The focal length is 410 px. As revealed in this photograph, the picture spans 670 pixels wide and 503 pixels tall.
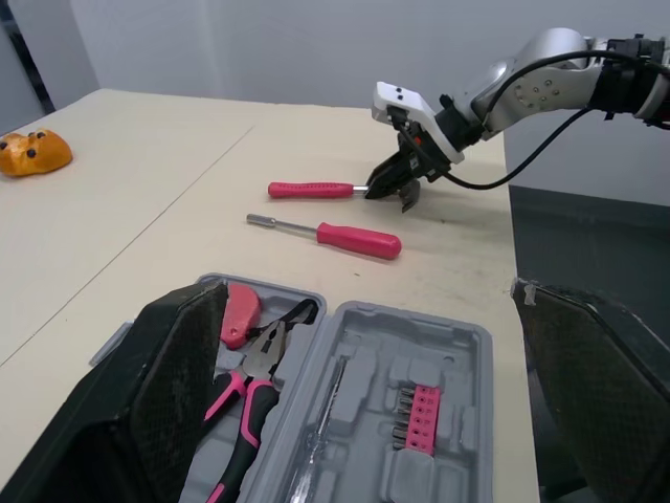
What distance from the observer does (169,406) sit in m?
0.066

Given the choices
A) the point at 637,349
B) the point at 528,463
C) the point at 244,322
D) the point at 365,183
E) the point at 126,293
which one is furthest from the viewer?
the point at 365,183

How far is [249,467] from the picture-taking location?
0.792 feet

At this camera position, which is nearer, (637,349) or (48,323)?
(637,349)

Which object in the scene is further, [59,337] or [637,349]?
[59,337]

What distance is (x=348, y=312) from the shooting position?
32.7 cm

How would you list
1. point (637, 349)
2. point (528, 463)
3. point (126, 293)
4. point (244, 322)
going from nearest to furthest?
point (637, 349) < point (528, 463) < point (244, 322) < point (126, 293)

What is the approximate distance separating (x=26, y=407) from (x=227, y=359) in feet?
0.480

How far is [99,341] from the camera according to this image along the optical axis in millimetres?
338

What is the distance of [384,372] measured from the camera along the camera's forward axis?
0.955ft

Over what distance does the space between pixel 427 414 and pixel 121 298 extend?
287mm

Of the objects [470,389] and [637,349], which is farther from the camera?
[470,389]

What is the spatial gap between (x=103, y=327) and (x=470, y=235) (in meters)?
0.357

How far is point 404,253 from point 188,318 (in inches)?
13.78

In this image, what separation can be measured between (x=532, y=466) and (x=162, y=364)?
0.261 metres

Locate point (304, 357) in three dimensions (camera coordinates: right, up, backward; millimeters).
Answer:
(-26, -75, -297)

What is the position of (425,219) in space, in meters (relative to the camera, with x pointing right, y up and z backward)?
(0.093, 0.037, -0.454)

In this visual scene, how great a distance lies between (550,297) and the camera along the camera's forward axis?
86 millimetres

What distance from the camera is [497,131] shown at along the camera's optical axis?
40.1 centimetres

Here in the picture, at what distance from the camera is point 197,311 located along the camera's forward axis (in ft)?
0.263

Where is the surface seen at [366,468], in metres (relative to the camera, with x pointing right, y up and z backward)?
(0.016, -0.128, -0.244)

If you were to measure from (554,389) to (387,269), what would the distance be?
0.311 metres

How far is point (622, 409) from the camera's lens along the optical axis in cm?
6.5
